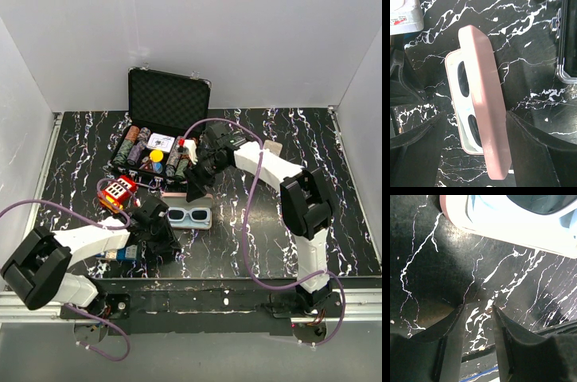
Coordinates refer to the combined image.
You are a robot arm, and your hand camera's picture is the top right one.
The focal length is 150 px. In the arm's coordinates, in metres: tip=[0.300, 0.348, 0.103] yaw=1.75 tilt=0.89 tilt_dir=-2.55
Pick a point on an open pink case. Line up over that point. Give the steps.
Open pink case: pixel (483, 97)
Going straight down, the gripper lands at: (476, 115)
Offset right in the picture: about 0.007 m
Offset up in the picture: about 0.017 m
Picture right, in the arm's axes = (cos(yaw), sin(yaw)) = (cos(1.75), sin(1.75)) = (-0.178, 0.984)
Picture up, in the arm's axes = (-sin(yaw), cos(yaw)) = (-0.984, -0.178)
Move = offset right * picture right + offset up * picture up = 0.007 * (-0.178, 0.984) + 0.017 * (-0.984, -0.178) = (-0.018, 0.004) m
Target = tip + move = (0.300, 0.348) + (-0.018, 0.004) = (0.282, 0.352) m
Length of the move = sqrt((-0.018)^2 + 0.004^2) = 0.018 m
Lined up before the move (within 0.02 m)? 0.018 < 0.02, so yes
